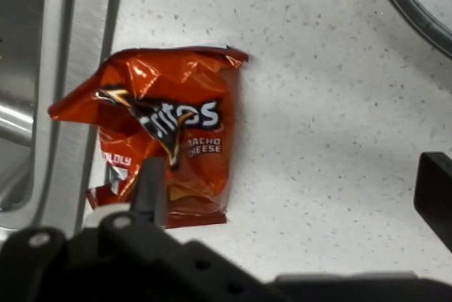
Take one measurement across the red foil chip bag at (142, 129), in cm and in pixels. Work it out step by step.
Actual size ≈ 11.2 cm
Opposite edges: (51, 117), (232, 142)
Size in the image = √((232 - 51)² + (142 - 117)²) = 183 px
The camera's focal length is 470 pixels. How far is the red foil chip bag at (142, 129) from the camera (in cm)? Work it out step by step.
Depth = focal length × actual size / size in the image = 470 × 11.2 / 183 = 28.8 cm
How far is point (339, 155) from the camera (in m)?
0.317
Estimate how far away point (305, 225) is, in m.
0.354
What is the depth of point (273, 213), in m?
0.355
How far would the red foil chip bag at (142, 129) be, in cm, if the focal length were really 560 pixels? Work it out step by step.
Depth = focal length × actual size / size in the image = 560 × 11.2 / 183 = 34.3 cm
